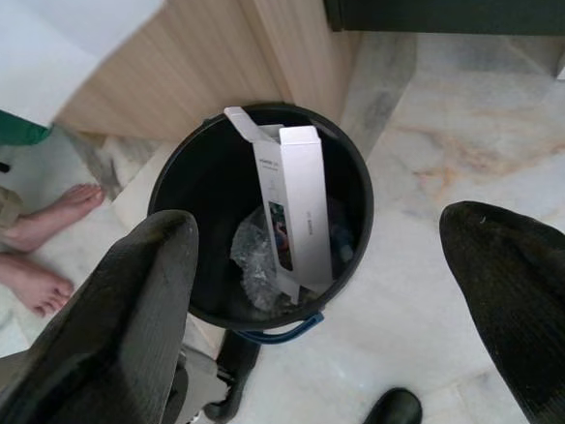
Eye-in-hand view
- The surface at (83, 142): less than 60 cm from camera? Write 1 for yes and 0 for no.
- 0
- The long white box seen at (301, 203): less than 25 cm from camera? Write 1 for yes and 0 for no.
- 0
- The surface at (500, 145): less than 40 cm from camera? Write 1 for yes and 0 for no.
- 0
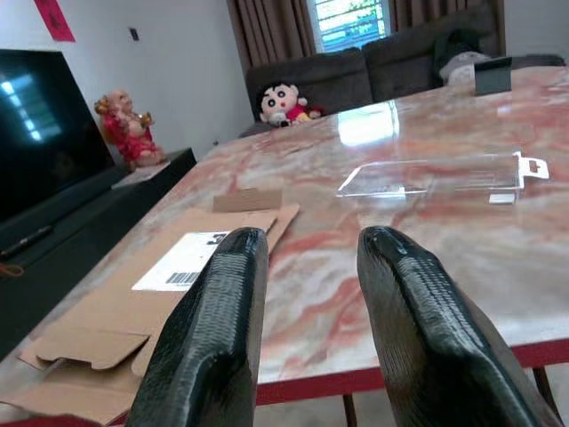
- The cardboard seen at (179, 266): less than 80 cm from camera? Write 1 for yes and 0 for no.
- 1
- The surface at (565, 270): less than 10 cm from camera? Write 1 for yes and 0 for no.
- 0
- The surface at (545, 128): less than 30 cm from camera? Write 1 for yes and 0 for no.
- 0
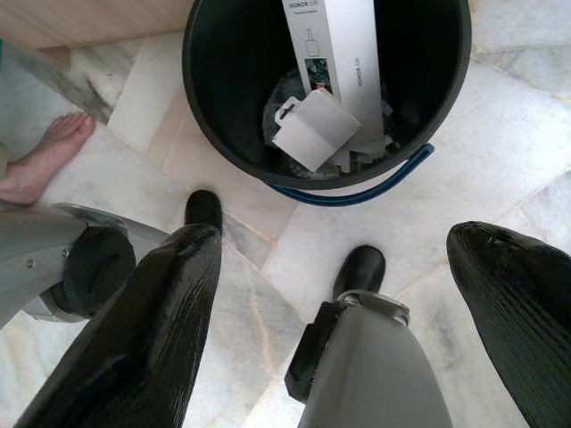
- The round black plastic rubbish bin seen at (215, 125): less than 60 cm from camera? Write 1 for yes and 0 for no.
- 1
- The smaller white paper card seen at (312, 134): less than 100 cm from camera? Write 1 for yes and 0 for no.
- 1
- The tall white cardboard box seen at (335, 53): less than 80 cm from camera? Write 1 for yes and 0 for no.
- 1
